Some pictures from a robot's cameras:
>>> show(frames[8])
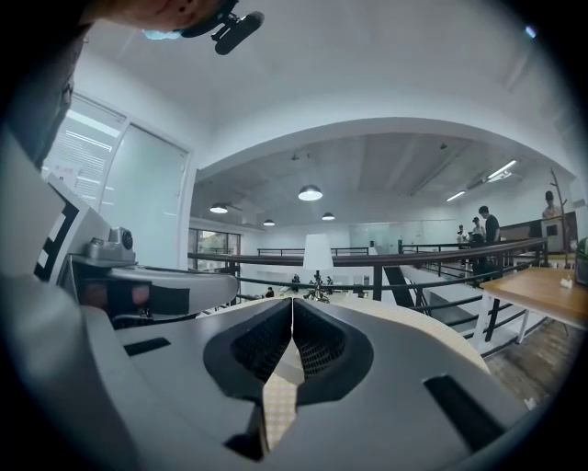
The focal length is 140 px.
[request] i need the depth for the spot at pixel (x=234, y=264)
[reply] ~1.33 metres
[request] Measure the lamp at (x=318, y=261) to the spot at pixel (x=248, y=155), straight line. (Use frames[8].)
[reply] ~1.45 metres
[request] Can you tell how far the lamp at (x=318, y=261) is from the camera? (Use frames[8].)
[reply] ~0.63 metres
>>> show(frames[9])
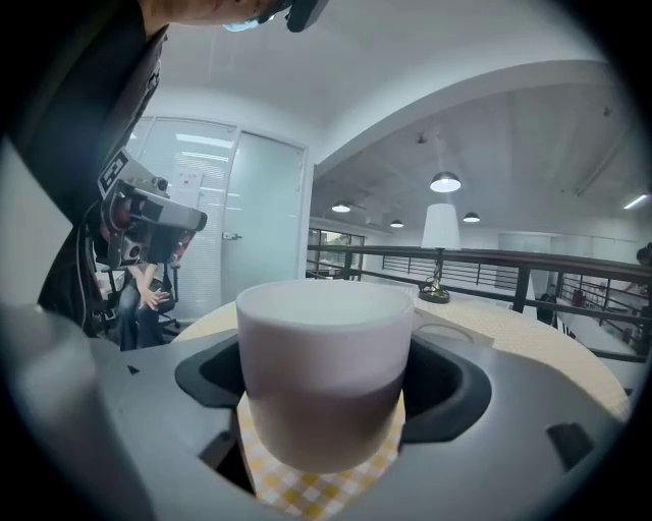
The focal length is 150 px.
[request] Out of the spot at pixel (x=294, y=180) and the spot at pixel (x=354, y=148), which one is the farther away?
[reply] the spot at pixel (x=294, y=180)
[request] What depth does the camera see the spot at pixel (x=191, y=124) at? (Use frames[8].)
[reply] ~1.38 metres
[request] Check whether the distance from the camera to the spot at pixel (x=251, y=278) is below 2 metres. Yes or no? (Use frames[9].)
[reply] yes
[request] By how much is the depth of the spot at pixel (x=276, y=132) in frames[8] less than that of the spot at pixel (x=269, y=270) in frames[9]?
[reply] 0.61 metres
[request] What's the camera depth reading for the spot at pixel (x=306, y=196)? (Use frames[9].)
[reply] ~1.87 metres
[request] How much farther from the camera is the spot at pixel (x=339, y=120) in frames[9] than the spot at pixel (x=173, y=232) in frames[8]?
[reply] 0.34 metres
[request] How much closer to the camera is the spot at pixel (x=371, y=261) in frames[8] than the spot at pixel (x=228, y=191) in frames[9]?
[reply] 0.55 metres
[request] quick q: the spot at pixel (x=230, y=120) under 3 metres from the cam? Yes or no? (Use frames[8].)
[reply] yes
